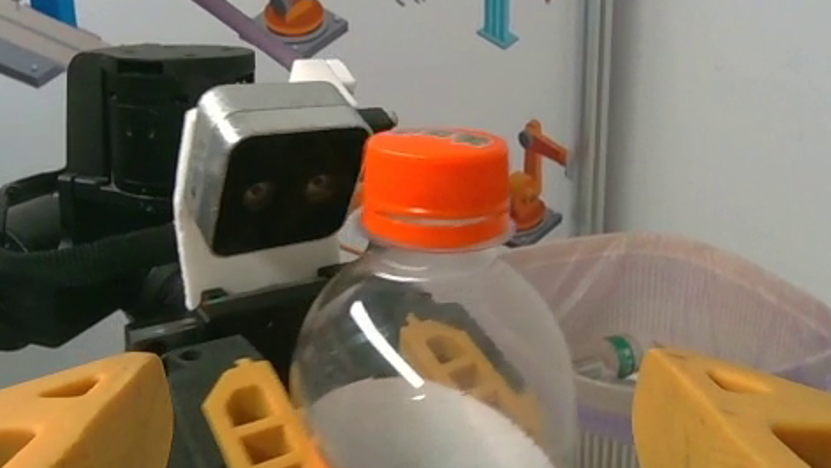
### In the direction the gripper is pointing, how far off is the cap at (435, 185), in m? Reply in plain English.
Counting only the direction the gripper points, the cap at (435, 185) is ahead of the jaw tips by 0.043 m.

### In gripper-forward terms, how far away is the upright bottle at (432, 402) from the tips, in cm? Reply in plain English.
To be level with the upright bottle at (432, 402), the gripper must still advance 2.4 cm.

